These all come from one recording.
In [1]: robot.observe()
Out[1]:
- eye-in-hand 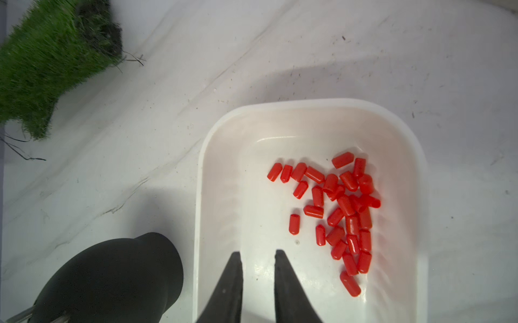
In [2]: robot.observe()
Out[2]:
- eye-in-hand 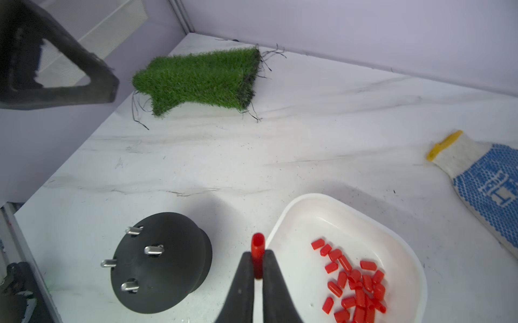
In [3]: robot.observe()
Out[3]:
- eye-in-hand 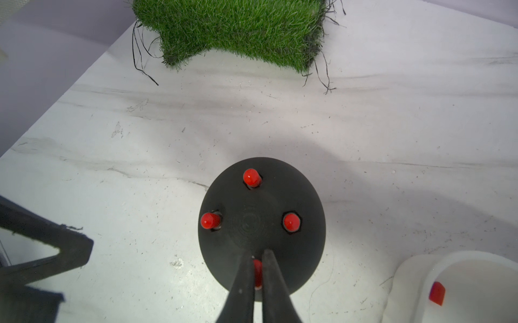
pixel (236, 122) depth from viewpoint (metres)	0.289
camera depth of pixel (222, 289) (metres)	0.222
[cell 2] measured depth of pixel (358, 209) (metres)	0.291
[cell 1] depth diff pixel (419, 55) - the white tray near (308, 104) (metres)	0.032
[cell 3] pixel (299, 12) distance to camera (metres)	0.254
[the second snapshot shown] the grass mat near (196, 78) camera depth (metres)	0.428
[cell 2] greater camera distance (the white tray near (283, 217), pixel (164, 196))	pixel (164, 196)
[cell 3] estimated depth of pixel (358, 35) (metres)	0.301
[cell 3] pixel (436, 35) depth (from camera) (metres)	0.278
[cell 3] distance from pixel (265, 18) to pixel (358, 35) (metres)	0.162
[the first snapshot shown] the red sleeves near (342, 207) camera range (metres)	0.169
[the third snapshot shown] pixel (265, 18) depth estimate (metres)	0.262
